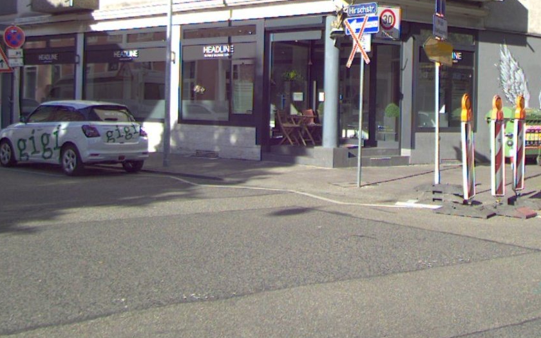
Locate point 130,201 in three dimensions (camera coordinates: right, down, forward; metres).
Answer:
(-2.08, 0.45, 9.59)

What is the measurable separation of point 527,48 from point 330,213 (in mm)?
11562

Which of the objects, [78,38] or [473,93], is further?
[78,38]

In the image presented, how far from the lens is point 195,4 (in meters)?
16.3

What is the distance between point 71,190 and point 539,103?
44.0 feet

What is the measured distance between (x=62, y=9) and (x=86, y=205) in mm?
12668

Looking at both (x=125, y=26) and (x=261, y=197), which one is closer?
(x=261, y=197)

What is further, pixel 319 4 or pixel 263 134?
pixel 263 134

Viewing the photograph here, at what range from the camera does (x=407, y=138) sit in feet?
51.1

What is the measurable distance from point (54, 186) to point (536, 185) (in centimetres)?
888

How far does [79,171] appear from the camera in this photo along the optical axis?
13.4m

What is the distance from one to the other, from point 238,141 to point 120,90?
7.82m

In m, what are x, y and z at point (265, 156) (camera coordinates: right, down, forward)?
(-0.11, -0.31, 15.53)

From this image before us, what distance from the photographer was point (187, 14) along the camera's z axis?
1682 cm

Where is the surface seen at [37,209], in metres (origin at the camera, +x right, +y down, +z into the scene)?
(-3.18, 0.52, 8.81)

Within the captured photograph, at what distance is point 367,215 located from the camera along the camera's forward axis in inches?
343

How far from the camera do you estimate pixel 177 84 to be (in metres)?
17.2

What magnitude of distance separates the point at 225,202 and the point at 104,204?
1753mm

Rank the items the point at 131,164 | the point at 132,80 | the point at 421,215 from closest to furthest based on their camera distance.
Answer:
the point at 421,215
the point at 131,164
the point at 132,80

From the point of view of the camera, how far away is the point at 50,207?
8946mm

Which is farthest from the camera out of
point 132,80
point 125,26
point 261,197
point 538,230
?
point 132,80

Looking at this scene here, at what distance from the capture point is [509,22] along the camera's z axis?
17147 mm

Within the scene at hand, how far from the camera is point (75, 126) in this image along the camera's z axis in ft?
41.6
